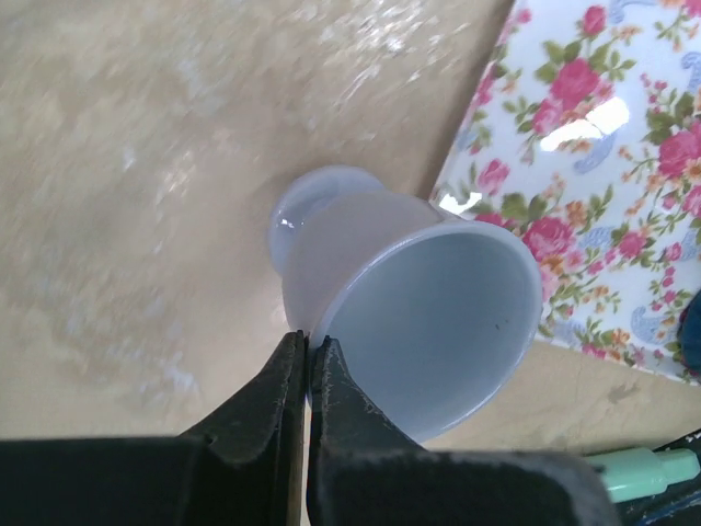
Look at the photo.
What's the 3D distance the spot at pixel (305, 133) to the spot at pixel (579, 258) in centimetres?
18.2 centimetres

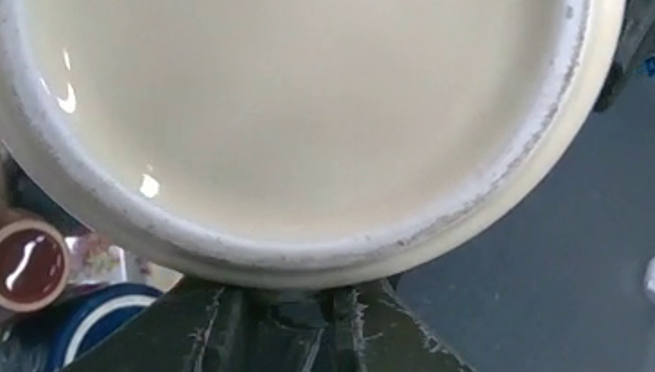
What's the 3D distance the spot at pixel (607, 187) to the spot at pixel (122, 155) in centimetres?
80.7 centimetres

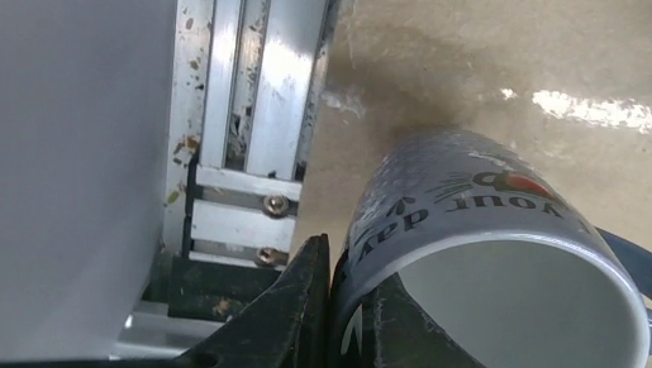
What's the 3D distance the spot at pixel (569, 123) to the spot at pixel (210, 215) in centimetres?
15.7 centimetres

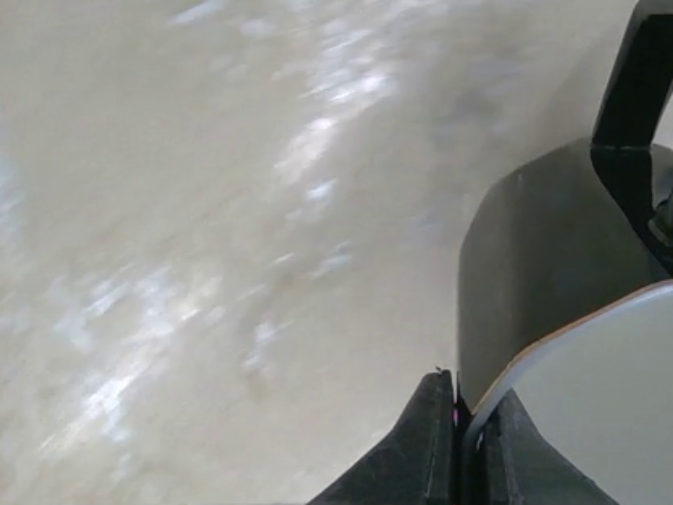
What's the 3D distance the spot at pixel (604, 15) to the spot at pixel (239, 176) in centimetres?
13.1 centimetres

